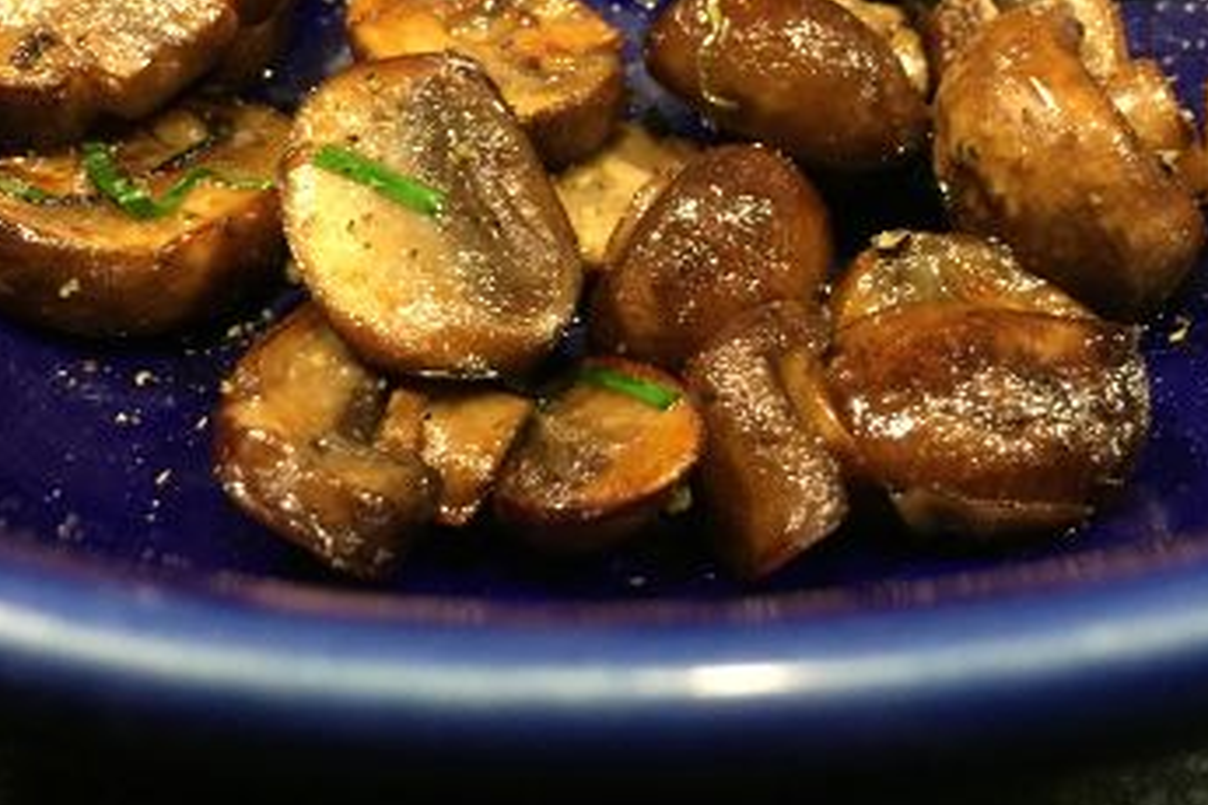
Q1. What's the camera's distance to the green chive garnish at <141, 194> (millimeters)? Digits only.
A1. 291

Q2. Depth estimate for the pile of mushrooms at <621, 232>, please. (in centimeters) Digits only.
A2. 29.0

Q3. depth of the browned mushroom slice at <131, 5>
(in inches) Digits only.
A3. 11.8

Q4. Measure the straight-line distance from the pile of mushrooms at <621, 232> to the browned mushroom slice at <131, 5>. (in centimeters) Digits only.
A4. 5.4

